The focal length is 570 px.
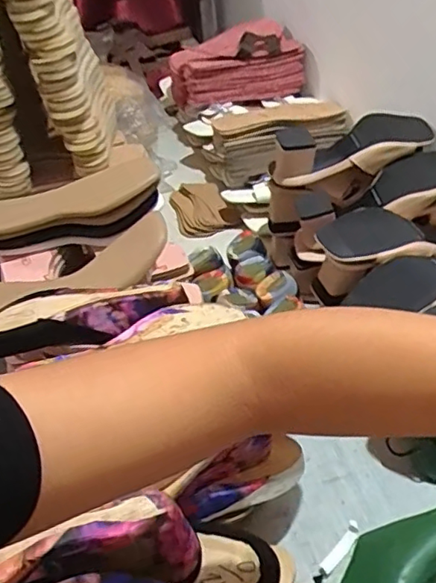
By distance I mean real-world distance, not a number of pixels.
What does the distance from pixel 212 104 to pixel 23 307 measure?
30.46 inches

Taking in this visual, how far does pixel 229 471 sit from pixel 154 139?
813mm

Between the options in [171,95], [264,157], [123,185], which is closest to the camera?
[123,185]

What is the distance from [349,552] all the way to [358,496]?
71 mm

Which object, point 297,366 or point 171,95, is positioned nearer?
point 297,366

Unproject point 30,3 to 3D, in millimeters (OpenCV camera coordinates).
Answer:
(-223, -341, 693)

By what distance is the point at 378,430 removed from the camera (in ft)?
0.980

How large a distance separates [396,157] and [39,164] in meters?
0.553

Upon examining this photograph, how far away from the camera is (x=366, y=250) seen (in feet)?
2.331

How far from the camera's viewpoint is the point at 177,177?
119.1 cm

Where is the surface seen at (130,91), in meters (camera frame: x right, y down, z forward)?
(-0.167, -0.381, 1.108)

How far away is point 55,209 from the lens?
0.717m

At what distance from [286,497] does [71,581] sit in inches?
13.24

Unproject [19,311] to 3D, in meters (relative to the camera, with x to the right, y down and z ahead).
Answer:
(-0.207, 0.021, 0.591)

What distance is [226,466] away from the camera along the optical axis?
0.524m

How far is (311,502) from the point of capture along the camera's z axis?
0.636 meters

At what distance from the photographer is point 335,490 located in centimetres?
64.8

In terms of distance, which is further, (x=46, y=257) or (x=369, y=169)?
(x=369, y=169)

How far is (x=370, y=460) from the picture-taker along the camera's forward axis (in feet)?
2.189

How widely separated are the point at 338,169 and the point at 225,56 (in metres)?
0.521

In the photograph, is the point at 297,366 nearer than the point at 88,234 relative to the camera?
Yes

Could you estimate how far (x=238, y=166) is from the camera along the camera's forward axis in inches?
42.37

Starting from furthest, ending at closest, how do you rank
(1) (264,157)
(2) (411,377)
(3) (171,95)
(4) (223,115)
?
(3) (171,95) > (4) (223,115) > (1) (264,157) > (2) (411,377)
